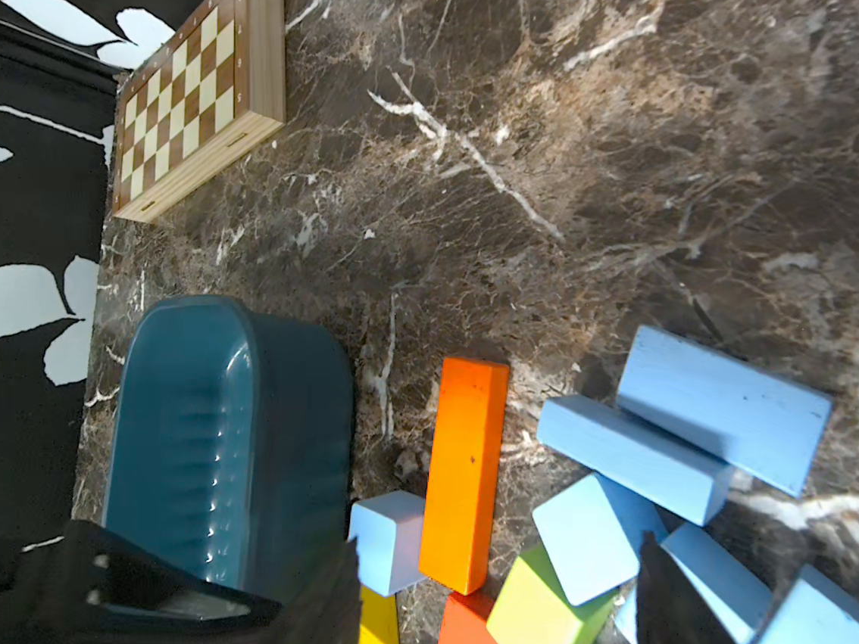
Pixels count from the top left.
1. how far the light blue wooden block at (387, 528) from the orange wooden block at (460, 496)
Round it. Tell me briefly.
About 4 cm.
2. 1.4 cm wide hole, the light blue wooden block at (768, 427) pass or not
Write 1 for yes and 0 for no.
0
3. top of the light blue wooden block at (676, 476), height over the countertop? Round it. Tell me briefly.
It reaches 3 cm.
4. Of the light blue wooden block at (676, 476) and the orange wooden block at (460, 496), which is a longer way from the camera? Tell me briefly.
The orange wooden block is farther.
